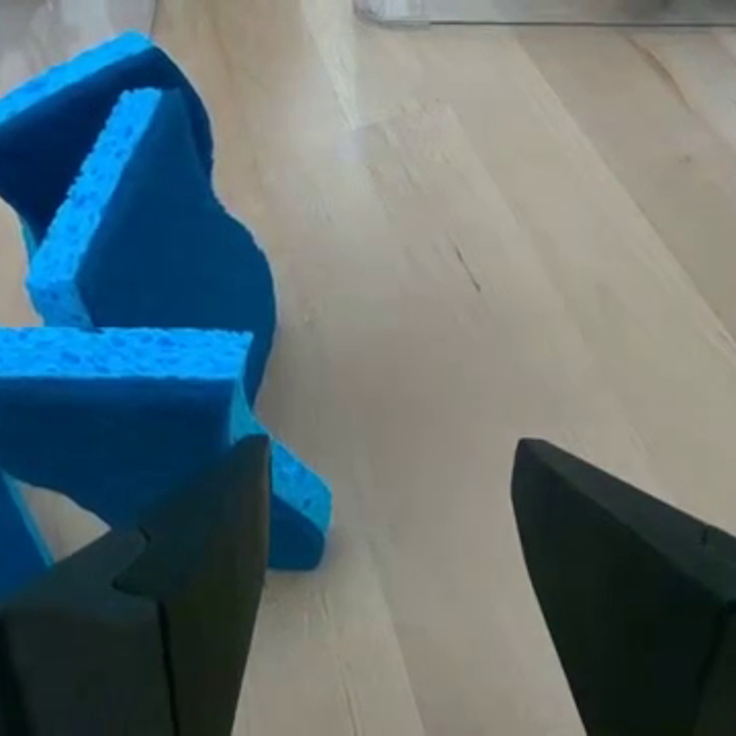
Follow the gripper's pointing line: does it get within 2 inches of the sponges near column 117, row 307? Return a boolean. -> False
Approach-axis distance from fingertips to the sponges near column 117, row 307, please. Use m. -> About 0.055 metres.
